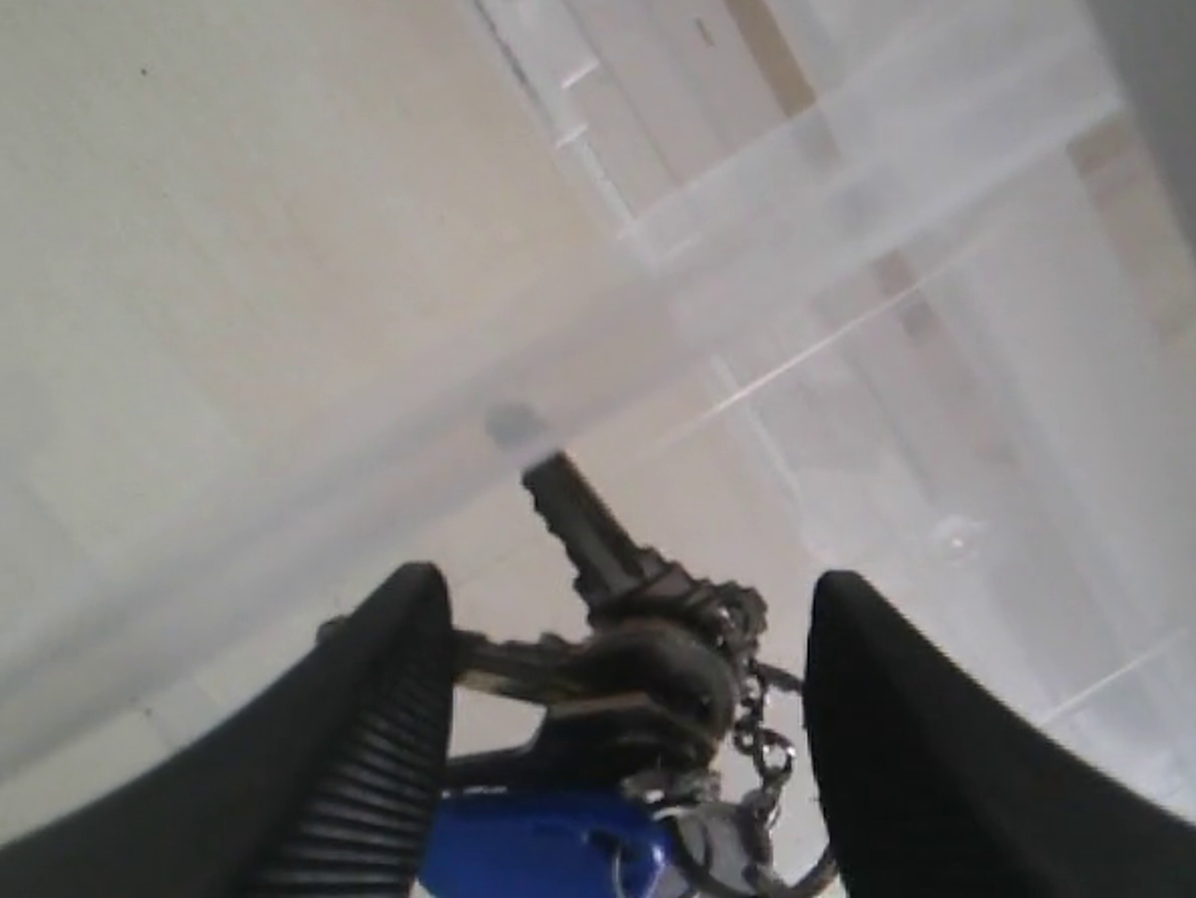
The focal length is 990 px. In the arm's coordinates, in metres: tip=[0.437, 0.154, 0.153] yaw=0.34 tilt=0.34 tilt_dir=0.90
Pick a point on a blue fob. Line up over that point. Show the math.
Blue fob: at (542, 846)
Going straight down, the gripper lands at: (620, 616)
Offset right in the picture ≈ -0.011 m
Offset up in the picture ≈ -0.027 m
Picture right, in the arm's axes = (cos(yaw), sin(yaw)) = (cos(0.34), sin(0.34)) = (0.943, 0.333)
Picture up, in the arm's axes = (-sin(yaw), cos(yaw)) = (-0.333, 0.943)
Move = offset right × picture right + offset up × picture up = -0.011 × (0.943, 0.333) + (-0.027) × (-0.333, 0.943) = (-0.001, -0.029) m
New position = tip + move = (0.437, 0.154) + (-0.001, -0.029) = (0.436, 0.125) m
Distance to move = √((-0.001)² + (-0.029)²) = 0.029 m
Lined up already (within 0.02 m)? 0.029 ≥ 0.02, so no
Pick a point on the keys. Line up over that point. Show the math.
Keys: at (645, 667)
Going straight down, the gripper lands at: (620, 616)
Offset right in the picture ≈ 0.002 m
Offset up in the picture ≈ -0.006 m
Picture right, in the arm's axes = (cos(yaw), sin(yaw)) = (cos(0.34), sin(0.34)) = (0.943, 0.333)
Picture up, in the arm's axes = (-sin(yaw), cos(yaw)) = (-0.333, 0.943)
Move = offset right × picture right + offset up × picture up = 0.002 × (0.943, 0.333) + (-0.006) × (-0.333, 0.943) = (0.004, -0.005) m
New position = tip + move = (0.437, 0.154) + (0.004, -0.005) = (0.441, 0.149) m
Distance to move = √(0.004² + (-0.005)²) = 0.006 m
Lined up already (within 0.02 m)? 0.006 < 0.02, so yes
